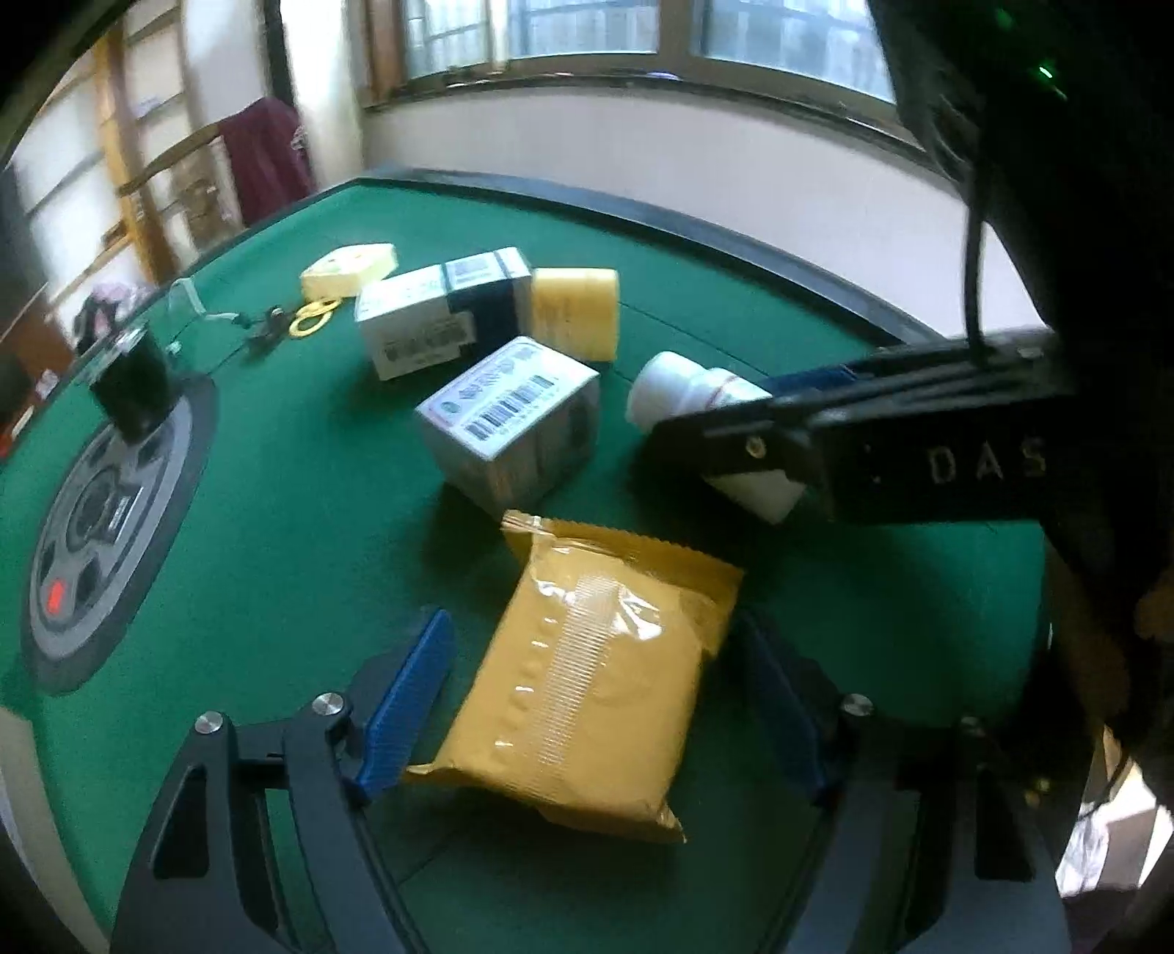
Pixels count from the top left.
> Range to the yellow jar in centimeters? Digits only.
16.5
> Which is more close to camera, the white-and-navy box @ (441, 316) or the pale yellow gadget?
white-and-navy box
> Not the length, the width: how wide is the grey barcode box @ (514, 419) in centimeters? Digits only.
5.8
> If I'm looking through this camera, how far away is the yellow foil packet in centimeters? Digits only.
9.1
